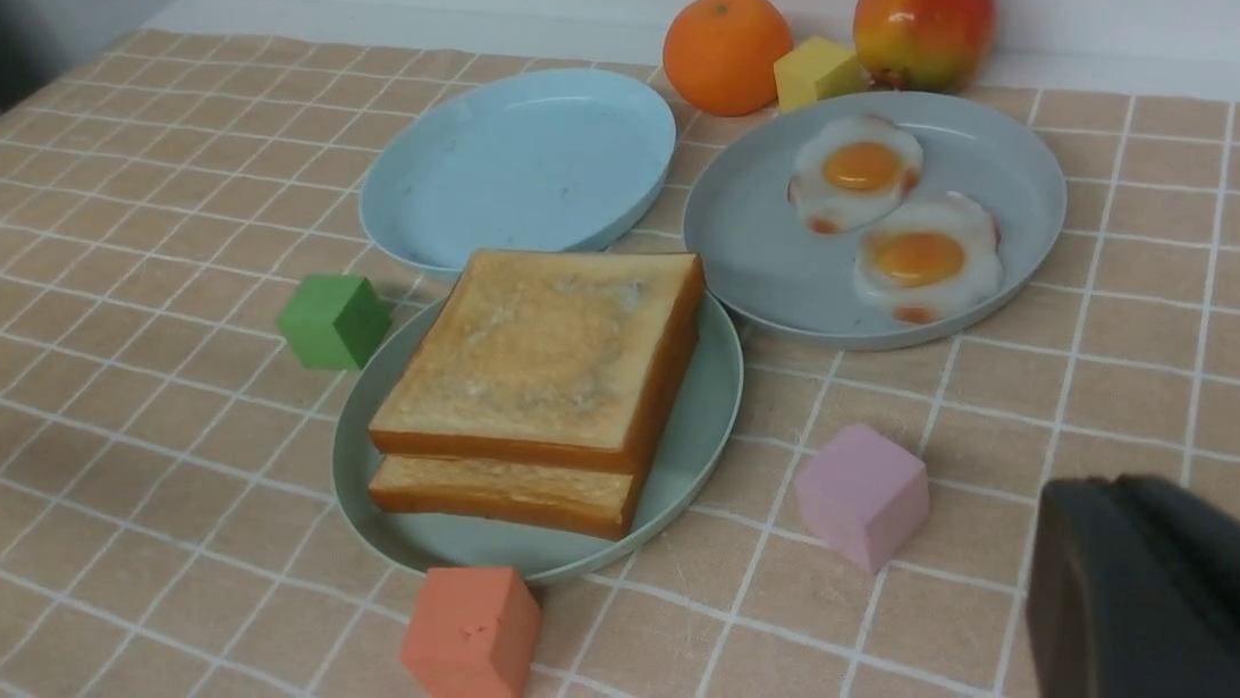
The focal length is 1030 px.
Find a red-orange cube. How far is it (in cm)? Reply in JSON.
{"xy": [470, 630], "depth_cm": 37.0}
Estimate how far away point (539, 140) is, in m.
0.648
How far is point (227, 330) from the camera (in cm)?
58.2
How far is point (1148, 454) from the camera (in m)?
0.400
